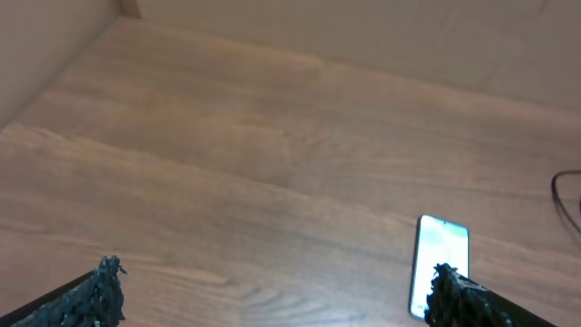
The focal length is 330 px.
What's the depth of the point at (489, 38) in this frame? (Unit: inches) 25.9 in, roughly.
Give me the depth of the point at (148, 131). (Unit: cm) 57.8 cm.
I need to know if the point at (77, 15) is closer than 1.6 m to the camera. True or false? True.
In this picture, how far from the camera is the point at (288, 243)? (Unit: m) 0.478 m or so.
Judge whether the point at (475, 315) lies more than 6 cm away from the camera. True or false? True.
